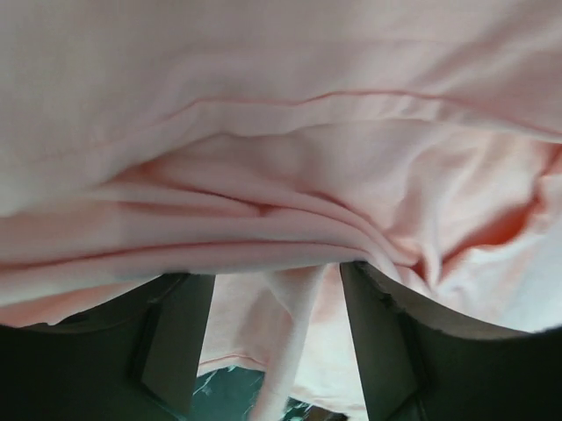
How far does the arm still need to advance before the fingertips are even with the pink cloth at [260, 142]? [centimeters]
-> 1.8 centimeters
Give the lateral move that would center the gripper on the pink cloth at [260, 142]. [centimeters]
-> left 0.6 centimeters
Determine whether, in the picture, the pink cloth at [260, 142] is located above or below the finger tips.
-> above
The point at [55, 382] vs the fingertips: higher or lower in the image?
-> lower
